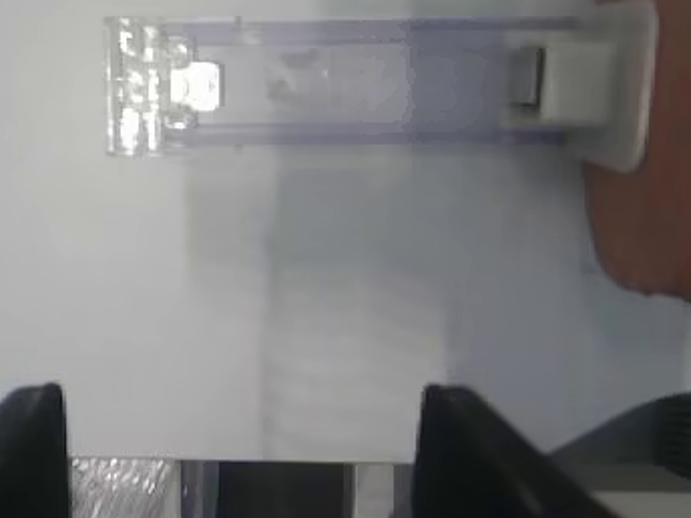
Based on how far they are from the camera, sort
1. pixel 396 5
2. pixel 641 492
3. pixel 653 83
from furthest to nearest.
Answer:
1. pixel 641 492
2. pixel 396 5
3. pixel 653 83

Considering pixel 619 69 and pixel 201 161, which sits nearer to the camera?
pixel 619 69

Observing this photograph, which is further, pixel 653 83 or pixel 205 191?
pixel 205 191

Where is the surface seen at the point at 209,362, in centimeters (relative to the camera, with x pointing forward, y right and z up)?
(28.8, -4.0, -3.0)

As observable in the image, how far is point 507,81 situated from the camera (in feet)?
0.895

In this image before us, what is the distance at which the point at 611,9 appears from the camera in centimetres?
23.6

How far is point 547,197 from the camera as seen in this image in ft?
0.926

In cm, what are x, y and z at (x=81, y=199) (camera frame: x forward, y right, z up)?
(27.5, -7.5, 1.7)

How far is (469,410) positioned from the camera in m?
0.112

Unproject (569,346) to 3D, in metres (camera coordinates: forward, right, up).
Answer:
(0.293, 0.063, -0.024)

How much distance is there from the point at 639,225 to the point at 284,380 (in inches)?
4.52

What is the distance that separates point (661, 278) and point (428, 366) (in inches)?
3.71

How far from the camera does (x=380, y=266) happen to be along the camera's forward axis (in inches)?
11.18

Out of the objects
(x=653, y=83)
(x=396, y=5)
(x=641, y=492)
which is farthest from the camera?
(x=641, y=492)

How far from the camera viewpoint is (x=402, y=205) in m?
0.280

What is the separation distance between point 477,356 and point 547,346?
0.020 metres

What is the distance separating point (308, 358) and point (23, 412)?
186 millimetres

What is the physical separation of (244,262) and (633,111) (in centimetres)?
11.5

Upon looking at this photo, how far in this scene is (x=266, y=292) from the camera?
28.4 centimetres

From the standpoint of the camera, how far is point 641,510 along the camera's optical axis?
60.7cm

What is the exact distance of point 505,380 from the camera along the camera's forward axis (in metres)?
0.294

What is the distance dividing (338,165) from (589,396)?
0.323ft
